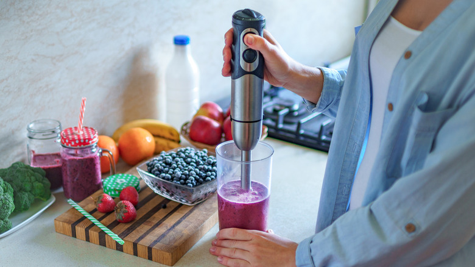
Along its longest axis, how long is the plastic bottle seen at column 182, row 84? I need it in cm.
23 cm
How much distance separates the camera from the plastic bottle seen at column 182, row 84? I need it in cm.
160 cm
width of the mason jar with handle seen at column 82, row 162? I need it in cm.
10 cm
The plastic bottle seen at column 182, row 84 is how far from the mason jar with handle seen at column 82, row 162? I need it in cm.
41 cm
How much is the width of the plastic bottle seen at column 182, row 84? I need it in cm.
8 cm
